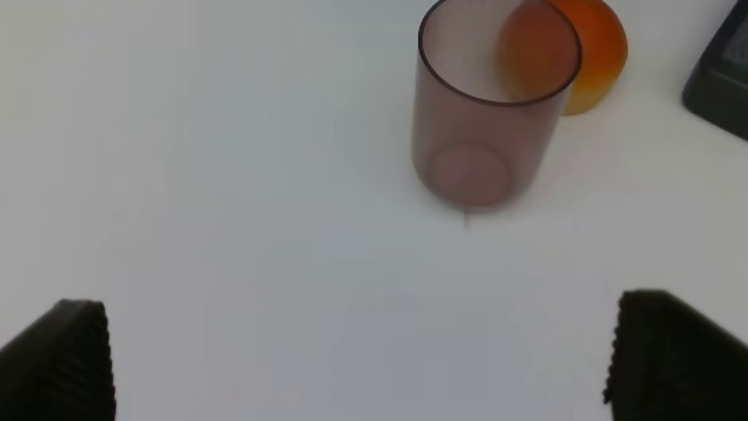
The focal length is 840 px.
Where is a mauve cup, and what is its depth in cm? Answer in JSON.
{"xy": [500, 51], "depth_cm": 40.6}
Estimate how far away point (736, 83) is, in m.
0.43
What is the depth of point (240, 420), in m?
0.37
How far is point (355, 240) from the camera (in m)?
0.42
